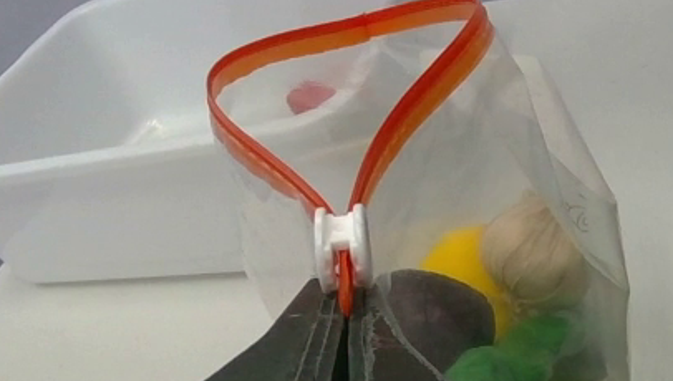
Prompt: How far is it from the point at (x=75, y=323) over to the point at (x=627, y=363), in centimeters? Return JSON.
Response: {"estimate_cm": 42.8}

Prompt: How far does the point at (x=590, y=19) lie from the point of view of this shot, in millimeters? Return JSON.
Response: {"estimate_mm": 667}

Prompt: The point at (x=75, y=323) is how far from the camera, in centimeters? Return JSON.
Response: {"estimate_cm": 59.2}

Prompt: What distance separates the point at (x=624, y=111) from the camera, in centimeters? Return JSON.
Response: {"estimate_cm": 54.4}

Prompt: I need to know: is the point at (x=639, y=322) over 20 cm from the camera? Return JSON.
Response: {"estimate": true}

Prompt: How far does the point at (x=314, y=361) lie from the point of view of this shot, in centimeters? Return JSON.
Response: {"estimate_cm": 10.1}

